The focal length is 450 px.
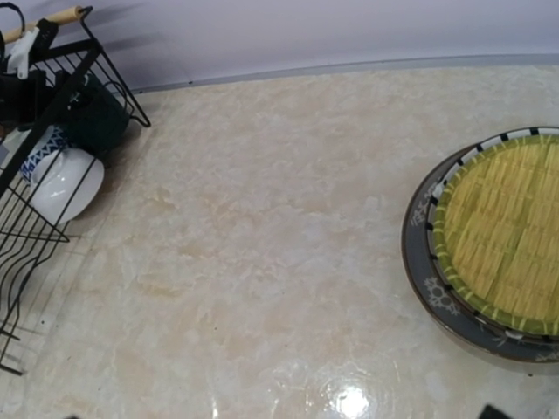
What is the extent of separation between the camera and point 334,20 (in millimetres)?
540

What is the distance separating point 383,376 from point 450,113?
289mm

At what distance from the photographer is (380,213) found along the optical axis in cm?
42.4

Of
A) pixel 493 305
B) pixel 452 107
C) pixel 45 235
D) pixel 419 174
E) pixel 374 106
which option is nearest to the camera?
pixel 493 305

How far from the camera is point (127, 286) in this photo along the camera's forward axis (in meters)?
0.48

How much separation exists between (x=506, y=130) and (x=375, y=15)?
0.710 feet

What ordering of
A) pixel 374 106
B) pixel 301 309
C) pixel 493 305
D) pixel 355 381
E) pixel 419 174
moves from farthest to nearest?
pixel 374 106 > pixel 419 174 > pixel 301 309 > pixel 355 381 > pixel 493 305

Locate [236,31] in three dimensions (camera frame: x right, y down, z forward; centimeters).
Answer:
(-5.4, -24.8, 59.5)

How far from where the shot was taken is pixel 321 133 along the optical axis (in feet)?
1.68

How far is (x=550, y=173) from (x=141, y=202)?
459 mm

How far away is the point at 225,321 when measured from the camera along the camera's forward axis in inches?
16.34

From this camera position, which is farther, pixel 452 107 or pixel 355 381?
pixel 452 107

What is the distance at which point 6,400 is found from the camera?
1.481 ft

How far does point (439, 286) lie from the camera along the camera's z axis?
34.6cm

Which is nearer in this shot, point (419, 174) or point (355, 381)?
point (355, 381)

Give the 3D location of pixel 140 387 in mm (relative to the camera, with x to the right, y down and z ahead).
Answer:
(-131, 172, 405)

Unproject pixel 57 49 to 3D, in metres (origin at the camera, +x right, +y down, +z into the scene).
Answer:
(-0.308, -0.227, 0.572)

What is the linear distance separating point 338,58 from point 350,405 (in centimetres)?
44.6

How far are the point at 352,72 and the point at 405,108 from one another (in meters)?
0.10

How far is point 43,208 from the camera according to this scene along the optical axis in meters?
0.52

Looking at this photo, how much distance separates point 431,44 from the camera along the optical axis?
0.53 meters

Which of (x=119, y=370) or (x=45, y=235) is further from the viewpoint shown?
(x=45, y=235)

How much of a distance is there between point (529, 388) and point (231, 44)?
0.55 metres
